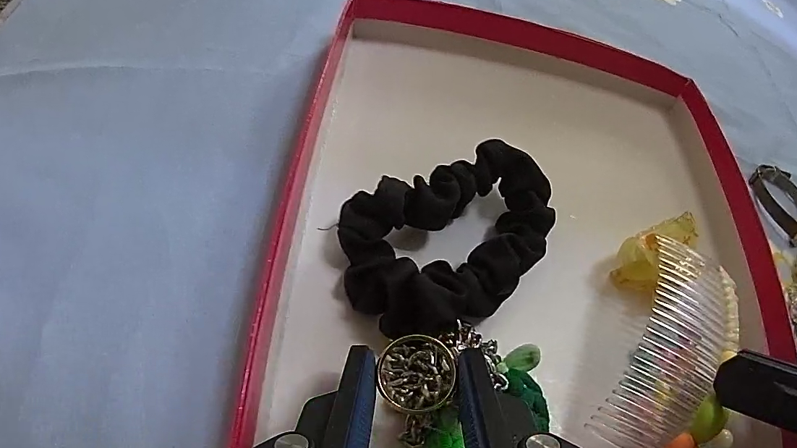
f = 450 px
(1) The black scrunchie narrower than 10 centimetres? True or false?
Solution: true
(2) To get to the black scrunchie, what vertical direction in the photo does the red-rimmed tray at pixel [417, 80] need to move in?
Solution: down
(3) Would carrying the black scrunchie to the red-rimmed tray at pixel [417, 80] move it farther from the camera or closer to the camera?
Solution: farther
